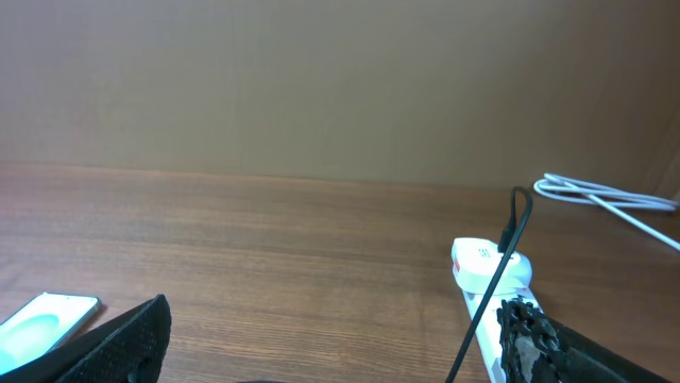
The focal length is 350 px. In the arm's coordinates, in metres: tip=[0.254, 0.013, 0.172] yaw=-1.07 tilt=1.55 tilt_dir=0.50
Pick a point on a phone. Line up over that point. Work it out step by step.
Phone: at (55, 314)
Going straight down, the gripper lands: below the image
Offset right in the image ≈ -0.262 m
Offset up in the image ≈ 0.169 m
Image right, in the arm's axes = (cos(yaw), sin(yaw)) = (cos(-1.07), sin(-1.07)) = (0.480, -0.877)
Image up, in the arm's axes = (-sin(yaw), cos(yaw)) = (0.877, 0.480)
Move = offset right * image right + offset up * image up = -0.262 * (0.480, -0.877) + 0.169 * (0.877, 0.480) = (0.022, 0.311) m
Target = tip + move = (0.254, 0.013) + (0.022, 0.311) = (0.276, 0.324) m
Length of the move = sqrt(0.022^2 + 0.311^2) = 0.312 m
Lined up already (within 0.02 m)? 0.312 >= 0.02, so no
